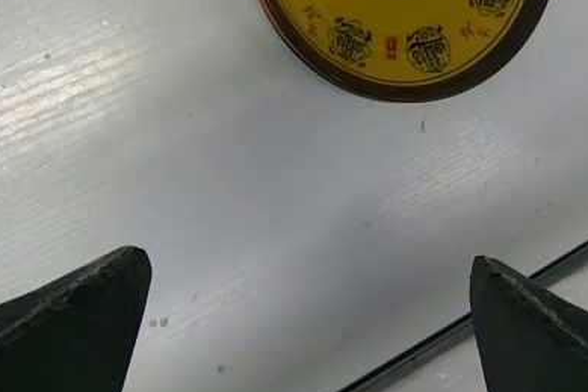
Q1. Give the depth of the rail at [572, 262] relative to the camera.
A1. 34.6 centimeters.

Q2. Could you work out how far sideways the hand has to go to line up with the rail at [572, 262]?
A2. Right: 14.7 centimeters.

